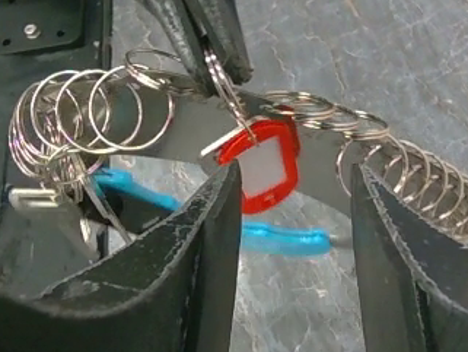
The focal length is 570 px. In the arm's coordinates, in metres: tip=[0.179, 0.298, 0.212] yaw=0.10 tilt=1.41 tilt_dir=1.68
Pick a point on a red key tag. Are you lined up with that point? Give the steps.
Red key tag: pixel (266, 157)
Where the gripper would land, going straight down: (311, 324)
Gap right in the image ≈ -0.010 m
Gap up in the image ≈ 0.013 m
Image right, in the arm's axes = (cos(yaw), sin(yaw)) = (cos(0.10), sin(0.10)) = (0.995, 0.100)
Image up, in the arm's axes = (-sin(yaw), cos(yaw)) = (-0.100, 0.995)
Move = gap right * image right + gap up * image up = -0.010 * (0.995, 0.100) + 0.013 * (-0.100, 0.995) = (-0.011, 0.012) m
New position = tip + move = (0.179, 0.298) + (-0.011, 0.012) = (0.168, 0.310) m
Length of the move = sqrt((-0.011)^2 + 0.012^2) = 0.016 m
Lined up (within 0.02 m)? 0.016 < 0.02, so yes
